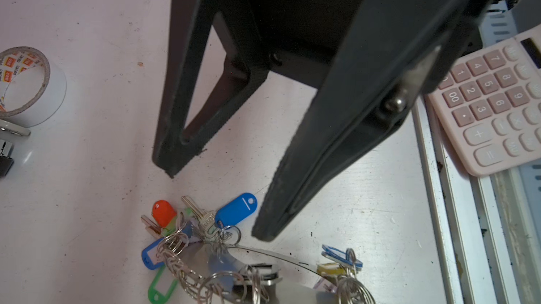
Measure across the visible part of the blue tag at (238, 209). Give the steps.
Real size ≈ 4.7 cm
Edge pixels: (216, 224), (256, 198)
Apparent size = sqrt((256 - 216)^2 + (224 - 198)^2) = 48 px
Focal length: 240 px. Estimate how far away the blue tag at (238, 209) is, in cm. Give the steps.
Distance = focal length * real size / apparent size = 240 * 4.7 / 48 = 23.5 cm
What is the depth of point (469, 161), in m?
0.24
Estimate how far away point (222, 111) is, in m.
0.12
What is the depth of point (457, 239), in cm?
23.9
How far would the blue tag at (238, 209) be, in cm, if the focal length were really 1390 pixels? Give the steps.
Distance = focal length * real size / apparent size = 1390 * 4.7 / 48 = 136.1 cm
